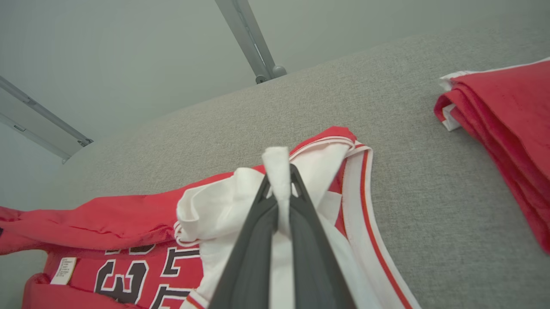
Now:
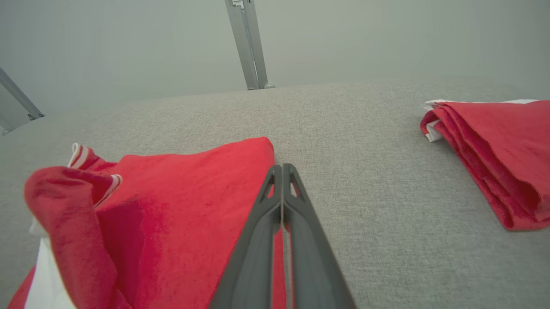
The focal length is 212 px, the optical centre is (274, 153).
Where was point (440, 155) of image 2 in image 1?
[461, 149]
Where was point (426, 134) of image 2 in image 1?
[443, 122]
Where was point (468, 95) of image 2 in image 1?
[505, 47]
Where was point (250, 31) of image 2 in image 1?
[242, 15]
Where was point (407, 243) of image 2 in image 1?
[410, 277]
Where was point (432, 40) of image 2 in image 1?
out of view
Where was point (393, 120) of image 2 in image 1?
[402, 106]
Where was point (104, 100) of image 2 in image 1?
[132, 116]
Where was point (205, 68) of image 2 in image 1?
[209, 65]
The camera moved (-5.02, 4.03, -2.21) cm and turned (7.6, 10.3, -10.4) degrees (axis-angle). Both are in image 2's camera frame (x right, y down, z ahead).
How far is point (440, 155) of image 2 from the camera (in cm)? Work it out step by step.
Match in image 1: (461, 149)
Lens distortion: too large to triangulate
Depth by eye ~ 19.7 cm
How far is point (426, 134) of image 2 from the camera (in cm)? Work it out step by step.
Match in image 1: (443, 122)
Lens distortion: small
Corrected for the turn = (443, 122) rotated by (-7.6, -10.3, 10.4) degrees = (388, 176)
Shift in y = 176 - 134 = 42 px
Pixels from centre = 176 - 153 = 23 px
Depth = (focal length * move down - pixels from centre * move ahead) / shift = (212 * 4.03 - 23 * (-2.21)) / 42 = (854.36 - (-50.83)) / 42 = 905.19 / 42 = 21.6 cm
